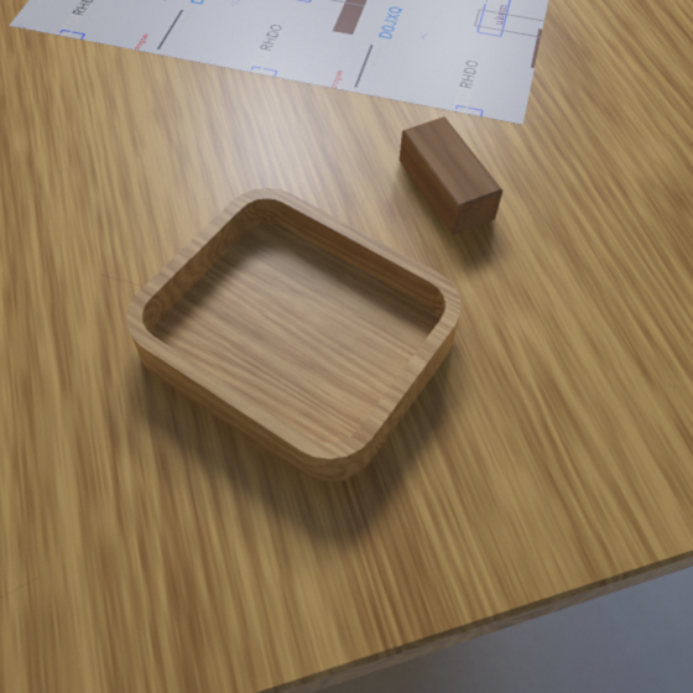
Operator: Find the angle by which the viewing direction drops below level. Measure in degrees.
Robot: Around 59 degrees
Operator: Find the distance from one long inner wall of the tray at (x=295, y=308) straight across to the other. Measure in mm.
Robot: Around 86 millimeters
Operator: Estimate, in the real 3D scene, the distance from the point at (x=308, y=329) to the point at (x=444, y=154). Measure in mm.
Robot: Around 110 millimeters
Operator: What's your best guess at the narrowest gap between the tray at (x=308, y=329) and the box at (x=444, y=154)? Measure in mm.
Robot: Around 39 millimeters
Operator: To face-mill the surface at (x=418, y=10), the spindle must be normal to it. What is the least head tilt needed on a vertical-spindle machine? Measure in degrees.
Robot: Around 0 degrees
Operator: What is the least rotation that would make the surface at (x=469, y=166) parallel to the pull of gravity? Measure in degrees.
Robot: Around 90 degrees
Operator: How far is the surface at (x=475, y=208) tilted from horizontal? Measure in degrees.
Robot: Around 90 degrees
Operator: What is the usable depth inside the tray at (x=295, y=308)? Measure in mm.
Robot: Around 17 millimeters
